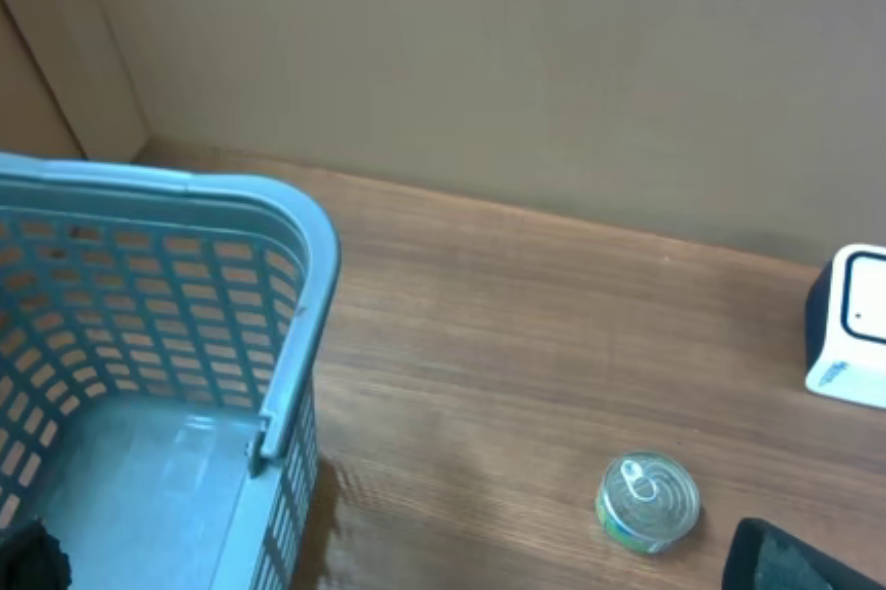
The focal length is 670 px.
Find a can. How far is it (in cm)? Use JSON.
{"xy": [646, 504], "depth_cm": 52.8}
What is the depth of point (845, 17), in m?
0.525
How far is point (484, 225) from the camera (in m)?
0.760
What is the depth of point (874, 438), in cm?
58.5
